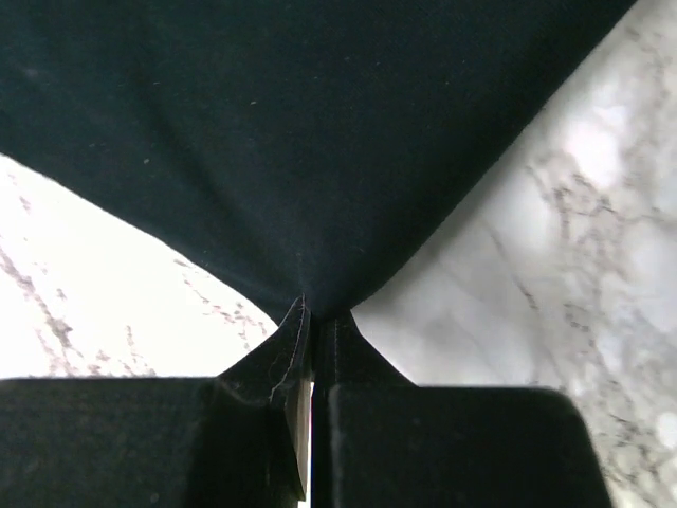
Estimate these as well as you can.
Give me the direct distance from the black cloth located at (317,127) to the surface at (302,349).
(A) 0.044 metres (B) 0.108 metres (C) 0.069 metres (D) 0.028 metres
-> (C)
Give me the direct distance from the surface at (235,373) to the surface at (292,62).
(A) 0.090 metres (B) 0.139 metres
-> (A)
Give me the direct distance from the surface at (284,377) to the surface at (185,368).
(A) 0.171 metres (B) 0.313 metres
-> (A)
